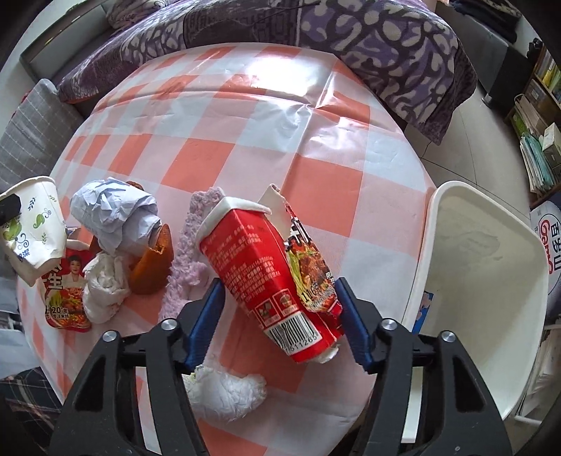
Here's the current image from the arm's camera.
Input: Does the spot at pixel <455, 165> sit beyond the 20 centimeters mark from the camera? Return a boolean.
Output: True
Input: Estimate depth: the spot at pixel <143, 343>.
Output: 6.5 centimeters
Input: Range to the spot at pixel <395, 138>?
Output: 17.2 centimeters
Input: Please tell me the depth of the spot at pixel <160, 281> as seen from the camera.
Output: 13.6 centimeters
